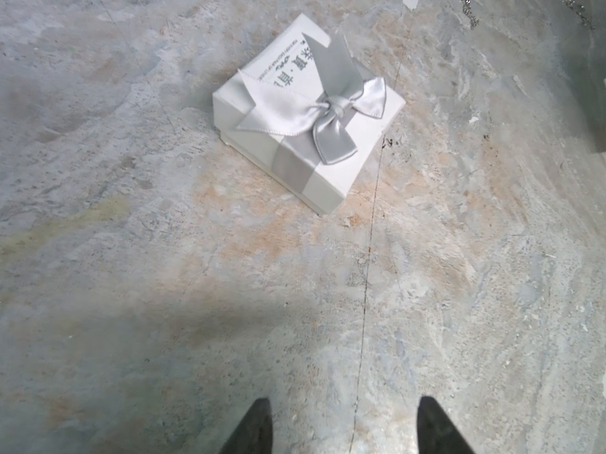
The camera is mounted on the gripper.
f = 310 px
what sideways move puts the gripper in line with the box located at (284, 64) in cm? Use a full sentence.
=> The horizontal offset in the image from the tool tip to the box located at (284, 64) is 2.9 cm left.
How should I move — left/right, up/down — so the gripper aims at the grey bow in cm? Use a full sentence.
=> The alignment correction needed for the grey bow in the gripper frame is 2.7 cm left and 7.2 cm up.
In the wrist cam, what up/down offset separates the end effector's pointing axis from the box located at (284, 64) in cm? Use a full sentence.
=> To line the gripper up with the box located at (284, 64) in its own frame, it must move 9.0 cm up.
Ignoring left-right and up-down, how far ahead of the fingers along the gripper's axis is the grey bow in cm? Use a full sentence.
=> Looking down the gripper's axis, the fingertips are behind the grey bow by 8.3 cm.
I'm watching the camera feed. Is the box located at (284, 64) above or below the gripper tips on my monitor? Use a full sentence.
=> In the 2D image, the box located at (284, 64) is above the gripper tips.
